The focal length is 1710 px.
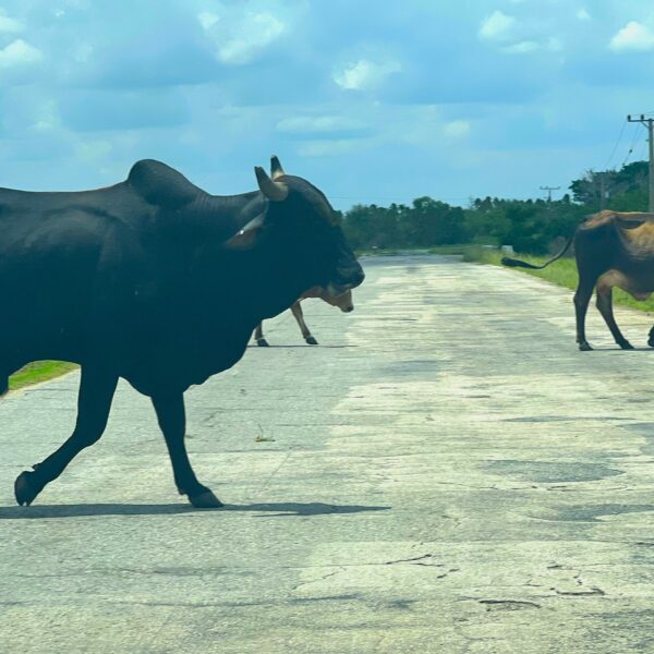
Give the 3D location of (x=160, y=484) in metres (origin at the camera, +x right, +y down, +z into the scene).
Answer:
(-1.06, 1.00, 10.91)

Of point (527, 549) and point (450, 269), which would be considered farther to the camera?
point (450, 269)

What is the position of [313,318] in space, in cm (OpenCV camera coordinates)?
(-26, -16, 3284)

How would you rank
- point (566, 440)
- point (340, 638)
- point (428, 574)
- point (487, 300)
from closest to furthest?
point (340, 638) → point (428, 574) → point (566, 440) → point (487, 300)

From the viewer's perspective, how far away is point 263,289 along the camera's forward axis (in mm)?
10047

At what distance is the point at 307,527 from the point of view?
909cm

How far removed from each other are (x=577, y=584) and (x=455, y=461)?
423cm

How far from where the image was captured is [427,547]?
8.36 meters

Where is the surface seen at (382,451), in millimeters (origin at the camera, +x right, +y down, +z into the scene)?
(396, 897, 12312)

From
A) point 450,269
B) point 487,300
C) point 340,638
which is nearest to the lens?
point 340,638

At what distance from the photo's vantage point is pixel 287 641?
6.49 m

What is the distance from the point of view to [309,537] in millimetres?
8734

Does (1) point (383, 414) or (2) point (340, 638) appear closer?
(2) point (340, 638)

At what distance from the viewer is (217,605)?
7.14 meters

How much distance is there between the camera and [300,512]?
9594 mm

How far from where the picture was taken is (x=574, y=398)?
16.0 m

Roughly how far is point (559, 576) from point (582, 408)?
7605 millimetres

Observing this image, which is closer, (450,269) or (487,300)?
(487,300)

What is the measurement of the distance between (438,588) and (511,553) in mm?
890

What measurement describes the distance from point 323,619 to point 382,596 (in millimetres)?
470

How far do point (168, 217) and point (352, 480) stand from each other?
2096 mm

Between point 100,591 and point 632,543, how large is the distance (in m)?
2.66

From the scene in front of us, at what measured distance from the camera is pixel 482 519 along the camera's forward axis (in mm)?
9203
